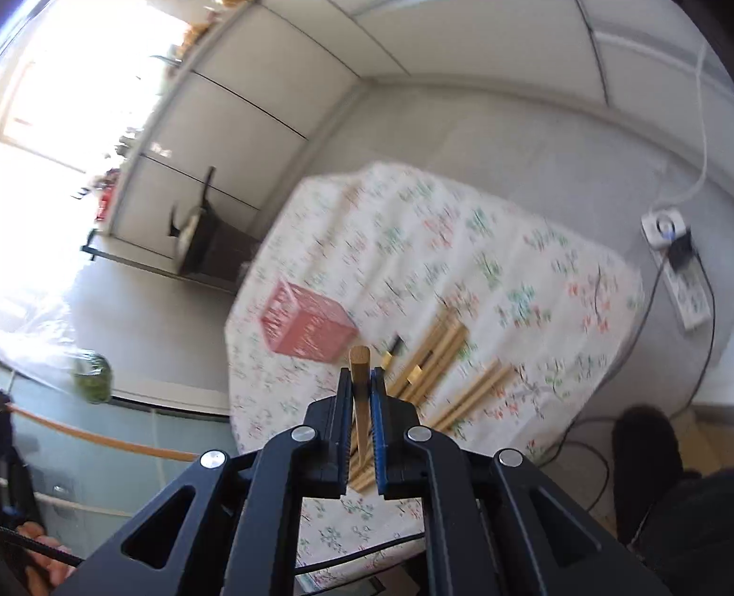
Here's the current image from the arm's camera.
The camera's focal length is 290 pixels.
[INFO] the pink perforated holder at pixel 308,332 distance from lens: 35.0 cm
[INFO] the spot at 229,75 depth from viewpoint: 82.2 cm
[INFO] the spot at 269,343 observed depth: 35.2 cm
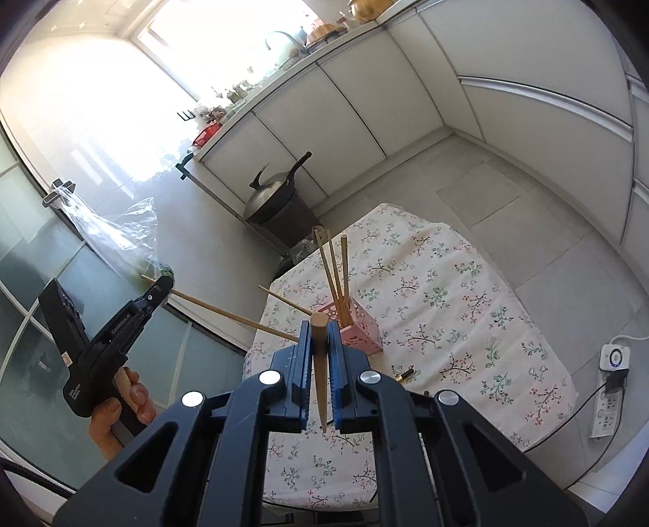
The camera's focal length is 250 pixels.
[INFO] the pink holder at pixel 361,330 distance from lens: 38.2 cm
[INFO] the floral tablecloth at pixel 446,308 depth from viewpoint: 38.4 cm
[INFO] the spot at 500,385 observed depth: 24.8 cm
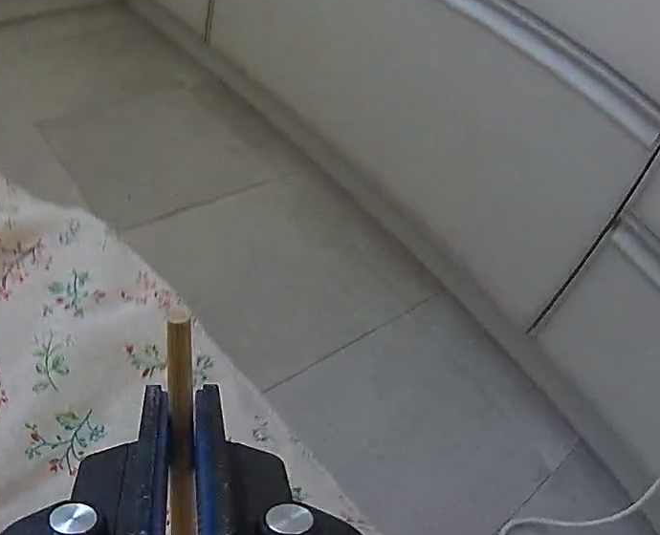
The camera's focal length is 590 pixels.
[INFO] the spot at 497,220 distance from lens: 69.0 cm
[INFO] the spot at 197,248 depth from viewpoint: 77.3 cm
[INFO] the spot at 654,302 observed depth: 56.0 cm
